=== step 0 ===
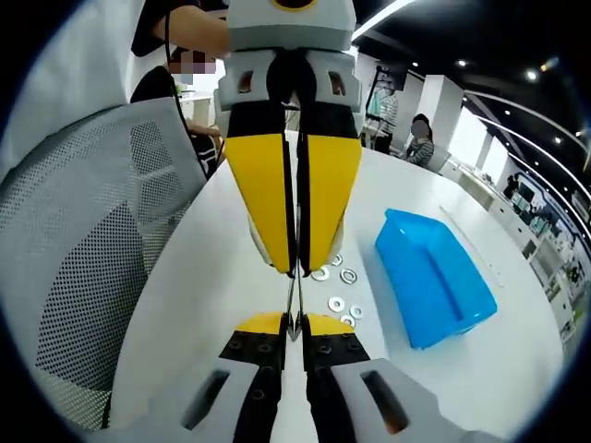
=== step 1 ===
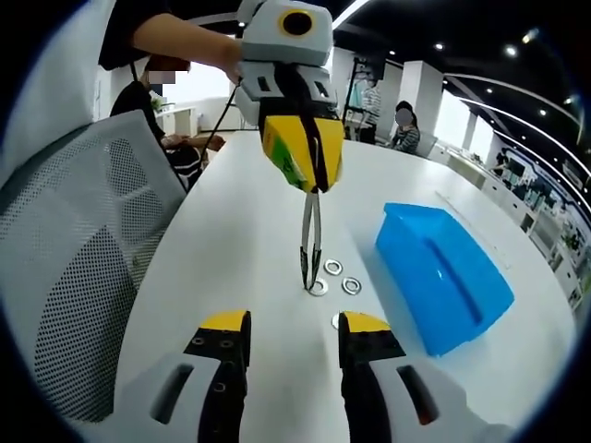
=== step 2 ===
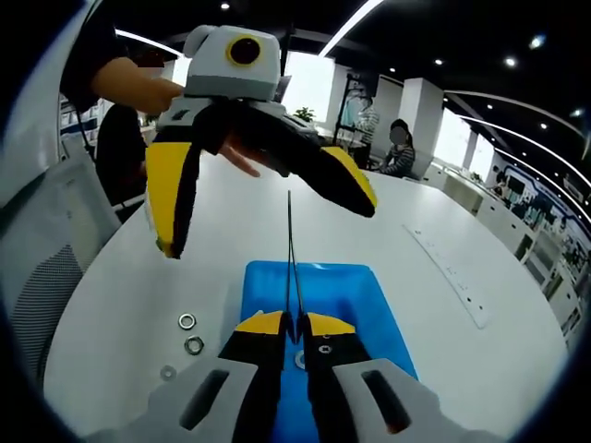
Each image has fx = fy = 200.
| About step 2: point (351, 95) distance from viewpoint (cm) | 161 |
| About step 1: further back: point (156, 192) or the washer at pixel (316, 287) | point (156, 192) |
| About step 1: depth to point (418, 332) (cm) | 13 |
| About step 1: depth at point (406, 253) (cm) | 16 |
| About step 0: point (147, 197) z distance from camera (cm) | 20 |
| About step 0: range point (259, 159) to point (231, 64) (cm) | 8 |
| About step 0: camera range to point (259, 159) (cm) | 6 |
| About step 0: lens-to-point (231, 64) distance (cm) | 8 |
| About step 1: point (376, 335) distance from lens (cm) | 8 |
